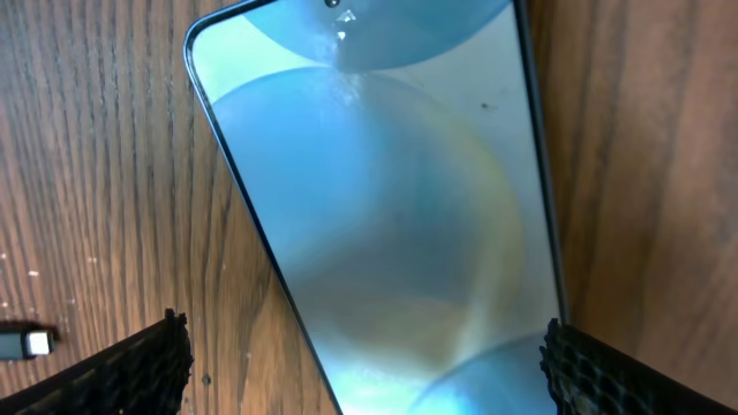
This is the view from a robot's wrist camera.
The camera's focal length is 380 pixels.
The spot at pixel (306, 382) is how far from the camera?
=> 13.0 cm.
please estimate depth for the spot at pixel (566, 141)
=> 9.5 cm.
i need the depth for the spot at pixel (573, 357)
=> 8.3 cm.
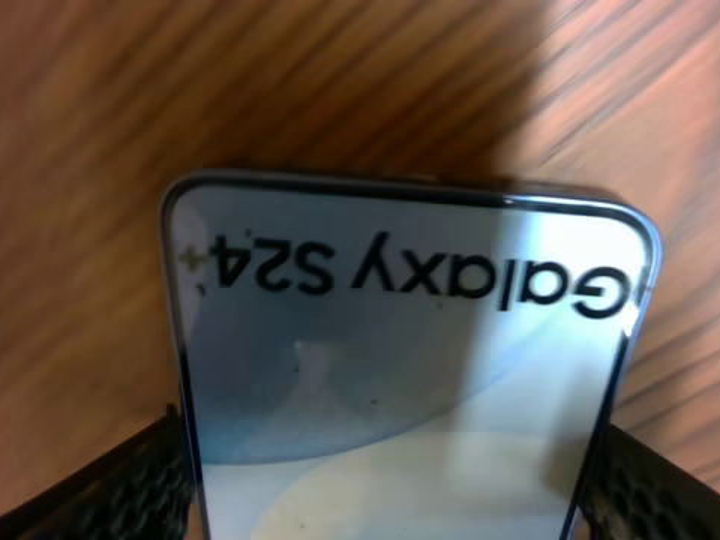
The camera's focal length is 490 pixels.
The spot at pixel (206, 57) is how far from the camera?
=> 7.4 cm.
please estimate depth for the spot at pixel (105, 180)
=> 8.5 cm.
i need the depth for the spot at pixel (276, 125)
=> 7.7 cm.
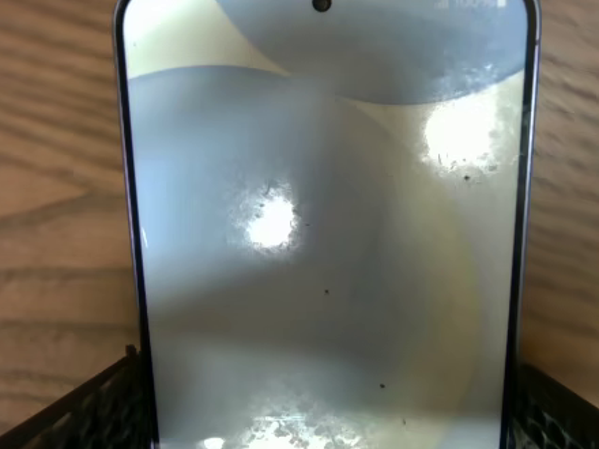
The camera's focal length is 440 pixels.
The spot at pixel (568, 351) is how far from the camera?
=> 8.9 cm.
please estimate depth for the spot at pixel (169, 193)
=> 8.3 cm.
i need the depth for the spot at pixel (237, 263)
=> 8.5 cm.
